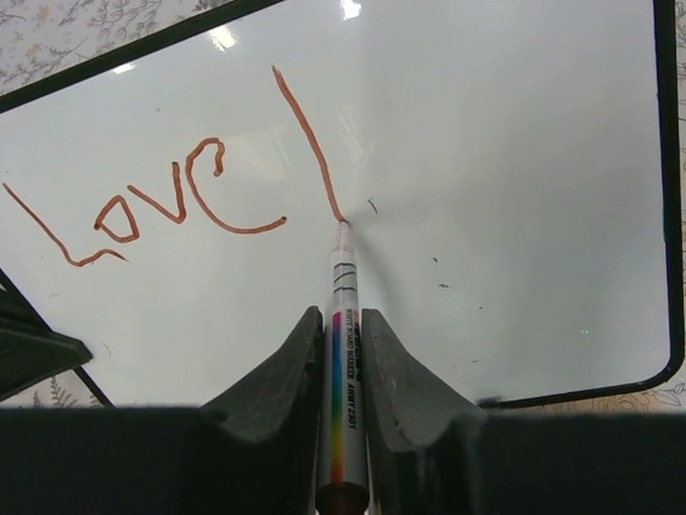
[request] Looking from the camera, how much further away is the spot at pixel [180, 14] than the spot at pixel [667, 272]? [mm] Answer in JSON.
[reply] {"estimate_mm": 280}
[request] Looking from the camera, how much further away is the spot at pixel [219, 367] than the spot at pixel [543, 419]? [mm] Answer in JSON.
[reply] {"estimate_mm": 239}
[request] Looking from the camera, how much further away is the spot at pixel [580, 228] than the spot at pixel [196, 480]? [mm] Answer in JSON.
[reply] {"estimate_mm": 160}
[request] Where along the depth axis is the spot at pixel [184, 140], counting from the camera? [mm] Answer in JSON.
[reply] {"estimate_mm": 203}
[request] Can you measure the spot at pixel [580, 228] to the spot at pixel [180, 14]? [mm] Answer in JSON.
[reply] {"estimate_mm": 427}
